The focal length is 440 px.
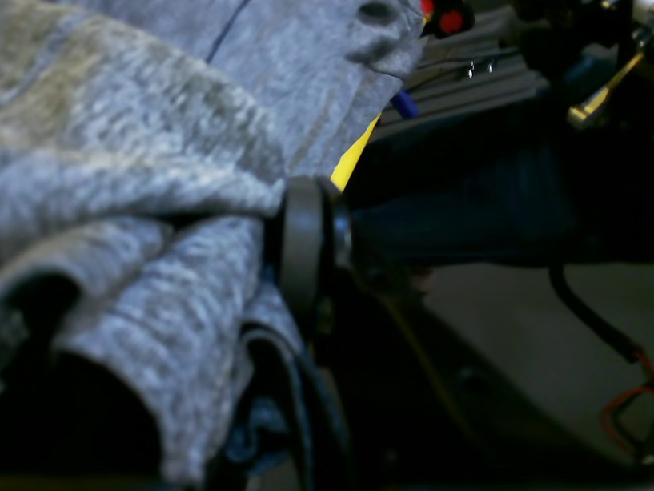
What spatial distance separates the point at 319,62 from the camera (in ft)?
0.829

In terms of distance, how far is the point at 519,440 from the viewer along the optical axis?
0.057 metres

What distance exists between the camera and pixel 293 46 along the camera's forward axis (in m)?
0.238

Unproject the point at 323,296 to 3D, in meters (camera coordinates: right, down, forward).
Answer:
(-0.001, 0.011, 0.098)

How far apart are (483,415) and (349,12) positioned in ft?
0.906

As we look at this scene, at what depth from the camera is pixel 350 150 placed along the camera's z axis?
0.942ft

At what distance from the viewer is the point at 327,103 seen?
0.834 feet

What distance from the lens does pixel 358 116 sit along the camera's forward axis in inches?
11.45

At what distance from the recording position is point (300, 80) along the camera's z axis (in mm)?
240

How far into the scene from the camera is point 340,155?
0.272 metres

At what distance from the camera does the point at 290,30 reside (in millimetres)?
238

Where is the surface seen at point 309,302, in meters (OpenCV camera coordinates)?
(-0.004, 0.013, 0.098)

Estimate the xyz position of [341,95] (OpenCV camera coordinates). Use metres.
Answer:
(0.008, -0.092, 0.267)
